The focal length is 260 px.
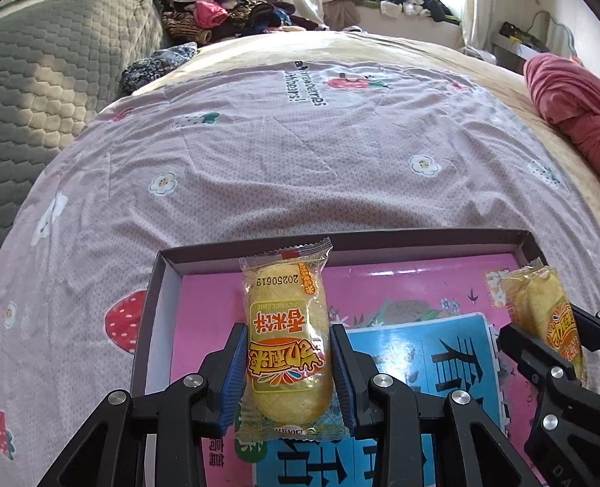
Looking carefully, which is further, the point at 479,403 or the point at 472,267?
the point at 472,267

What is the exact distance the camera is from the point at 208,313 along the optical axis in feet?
0.554

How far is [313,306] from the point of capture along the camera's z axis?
117 millimetres

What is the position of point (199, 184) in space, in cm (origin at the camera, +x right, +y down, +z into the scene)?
(-9.7, -5.9, 23.8)

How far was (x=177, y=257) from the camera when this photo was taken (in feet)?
0.570

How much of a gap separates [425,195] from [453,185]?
0.039m

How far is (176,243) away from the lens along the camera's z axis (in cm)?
20.9

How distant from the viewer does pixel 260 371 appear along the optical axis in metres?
0.101

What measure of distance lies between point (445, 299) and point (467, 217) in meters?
0.088

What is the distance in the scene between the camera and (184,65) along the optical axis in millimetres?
715

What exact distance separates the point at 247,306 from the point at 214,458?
103 millimetres

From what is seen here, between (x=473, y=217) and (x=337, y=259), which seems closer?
(x=337, y=259)

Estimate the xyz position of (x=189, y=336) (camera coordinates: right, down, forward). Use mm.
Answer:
(-76, 63, 160)

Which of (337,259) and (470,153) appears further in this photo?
(470,153)

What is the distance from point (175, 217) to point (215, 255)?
0.081 meters

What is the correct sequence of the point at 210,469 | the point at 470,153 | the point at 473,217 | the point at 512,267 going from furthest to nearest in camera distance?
the point at 470,153 → the point at 473,217 → the point at 512,267 → the point at 210,469

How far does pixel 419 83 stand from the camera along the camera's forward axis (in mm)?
414

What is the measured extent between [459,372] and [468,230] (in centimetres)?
10.2

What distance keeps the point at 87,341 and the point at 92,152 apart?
0.347 m

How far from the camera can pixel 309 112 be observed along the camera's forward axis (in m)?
0.315

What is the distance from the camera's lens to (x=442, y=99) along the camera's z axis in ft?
1.186

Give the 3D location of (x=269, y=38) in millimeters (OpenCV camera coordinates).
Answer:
(-117, -883, 860)

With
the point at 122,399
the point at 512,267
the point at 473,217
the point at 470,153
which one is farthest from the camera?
the point at 470,153
